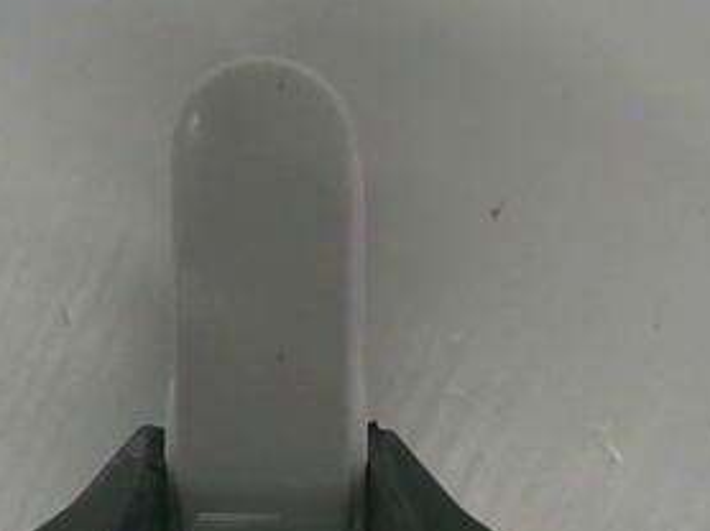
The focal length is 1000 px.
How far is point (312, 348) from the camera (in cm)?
11.8
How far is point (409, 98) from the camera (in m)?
0.17
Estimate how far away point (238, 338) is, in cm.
11.8
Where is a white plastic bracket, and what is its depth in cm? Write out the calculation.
Position in the image: (266, 414)
Endpoints: (175, 303), (361, 306)
Apparent span = √((361 - 175)² + (306 - 303)²) = 186 px
Real span ≈ 2.2 cm
Distance from the camera = focal length · real span / apparent span = 1000 · 2.2 / 186 = 11.8 cm
